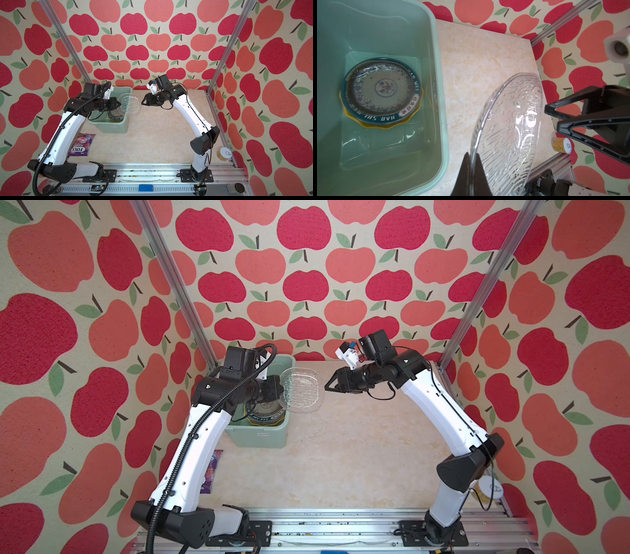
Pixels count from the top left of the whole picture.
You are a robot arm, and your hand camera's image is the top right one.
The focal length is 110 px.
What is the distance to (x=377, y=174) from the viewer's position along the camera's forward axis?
0.234 metres

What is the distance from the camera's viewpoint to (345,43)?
11.91 inches

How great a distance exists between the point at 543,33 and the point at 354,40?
95.0 centimetres

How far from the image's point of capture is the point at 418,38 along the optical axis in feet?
1.060

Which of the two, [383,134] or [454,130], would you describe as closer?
[383,134]

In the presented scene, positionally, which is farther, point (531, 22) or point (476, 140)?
point (531, 22)

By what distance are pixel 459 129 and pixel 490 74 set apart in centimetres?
29.4

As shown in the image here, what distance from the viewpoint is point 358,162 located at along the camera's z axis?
0.287 m

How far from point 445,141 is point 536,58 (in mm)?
874

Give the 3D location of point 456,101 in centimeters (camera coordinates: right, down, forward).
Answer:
(-5.7, 1.9, 44.3)

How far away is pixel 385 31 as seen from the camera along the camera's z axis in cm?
29.0

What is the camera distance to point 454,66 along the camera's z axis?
470 millimetres

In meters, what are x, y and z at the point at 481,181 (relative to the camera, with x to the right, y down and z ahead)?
(0.006, 0.046, 0.064)

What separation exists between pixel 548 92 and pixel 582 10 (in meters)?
0.437

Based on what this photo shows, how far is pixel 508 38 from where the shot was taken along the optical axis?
67.5 cm

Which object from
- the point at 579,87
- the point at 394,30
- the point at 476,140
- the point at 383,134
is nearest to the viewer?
the point at 476,140

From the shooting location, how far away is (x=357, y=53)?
0.335m

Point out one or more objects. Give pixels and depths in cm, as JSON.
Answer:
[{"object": "bin", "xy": [442, 101], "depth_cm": 22.3}]
